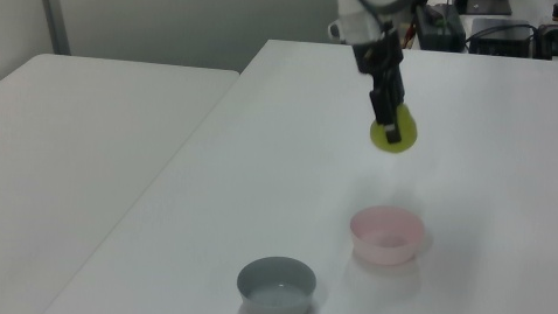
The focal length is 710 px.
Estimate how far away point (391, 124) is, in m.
1.161
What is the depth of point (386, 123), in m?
1.148
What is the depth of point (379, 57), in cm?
112.1
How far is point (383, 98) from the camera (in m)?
1.121
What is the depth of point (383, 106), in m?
1.129
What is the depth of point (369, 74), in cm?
114.2
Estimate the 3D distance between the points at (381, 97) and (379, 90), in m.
0.011
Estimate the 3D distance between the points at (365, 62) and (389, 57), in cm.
3.7
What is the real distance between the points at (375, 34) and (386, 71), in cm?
6.5
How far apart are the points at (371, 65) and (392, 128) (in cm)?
11.0
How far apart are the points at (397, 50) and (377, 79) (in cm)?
5.3
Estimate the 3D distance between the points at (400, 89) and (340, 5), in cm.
18.3
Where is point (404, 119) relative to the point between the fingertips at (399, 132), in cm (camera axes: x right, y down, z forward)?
1.3, -2.5, 2.0
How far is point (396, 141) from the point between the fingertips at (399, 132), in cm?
3.9
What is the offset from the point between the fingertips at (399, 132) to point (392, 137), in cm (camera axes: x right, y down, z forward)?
-2.1, 1.3, -3.9
